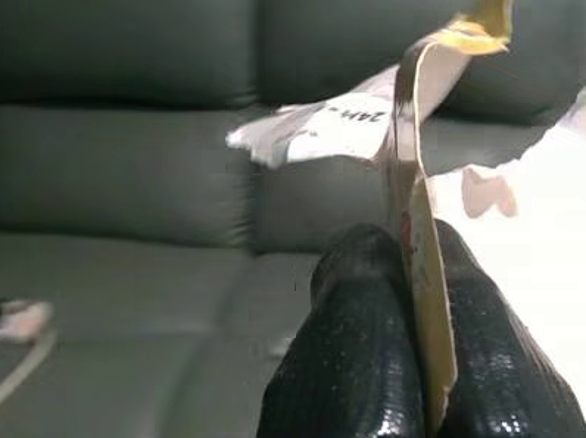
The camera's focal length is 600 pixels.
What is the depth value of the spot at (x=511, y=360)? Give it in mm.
Around 60 millimetres.
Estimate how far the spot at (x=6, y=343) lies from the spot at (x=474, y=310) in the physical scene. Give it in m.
About 0.850 metres.
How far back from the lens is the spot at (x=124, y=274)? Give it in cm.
About 92.5 centimetres from the camera.
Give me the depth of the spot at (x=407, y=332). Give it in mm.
Estimated at 65 millimetres.
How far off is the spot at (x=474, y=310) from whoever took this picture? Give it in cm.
Close to 6.5 centimetres.
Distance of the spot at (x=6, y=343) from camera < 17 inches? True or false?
false
